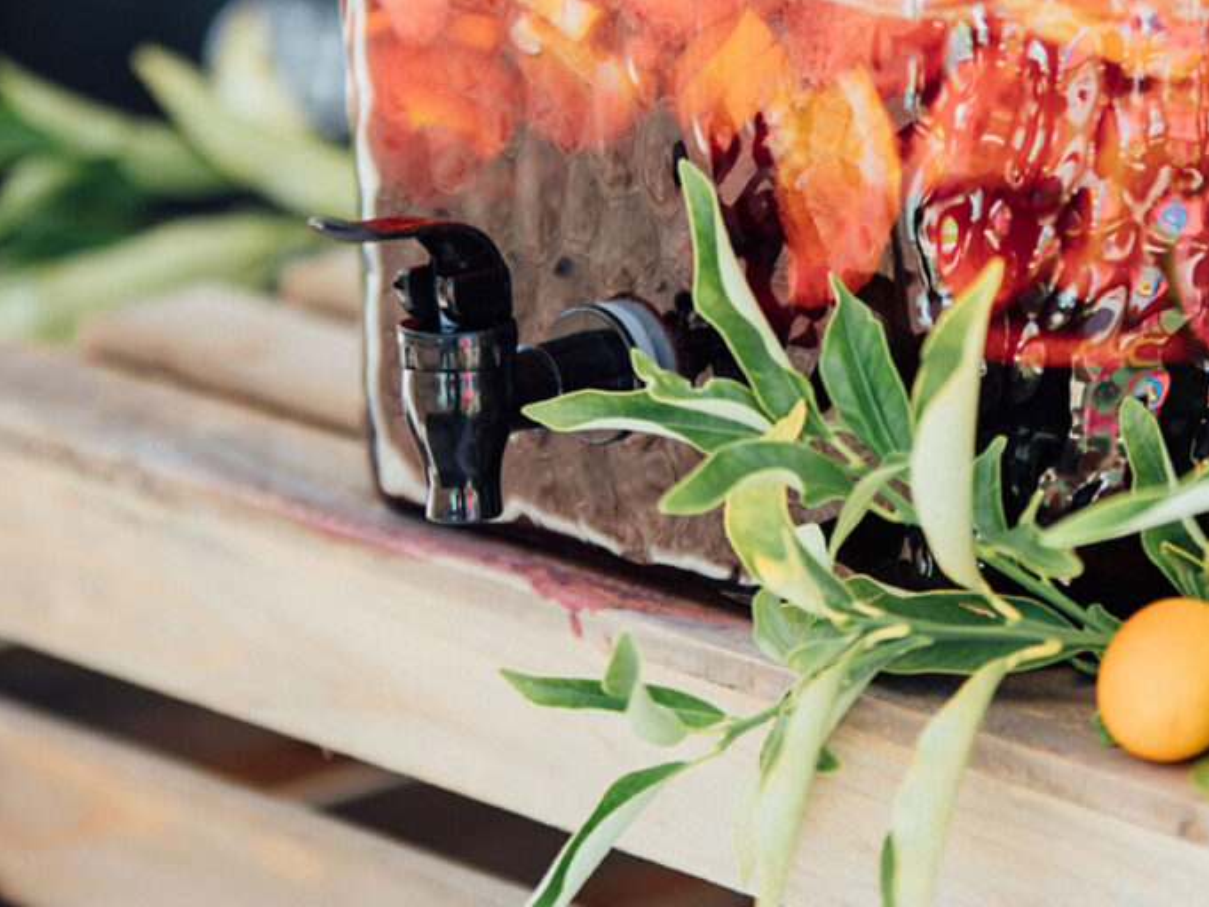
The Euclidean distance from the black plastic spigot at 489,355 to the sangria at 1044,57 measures 133 mm.
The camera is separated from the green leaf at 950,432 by 509 mm.
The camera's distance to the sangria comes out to 564 mm.
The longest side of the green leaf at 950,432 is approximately 57 mm.
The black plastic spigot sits 598 mm from the camera.
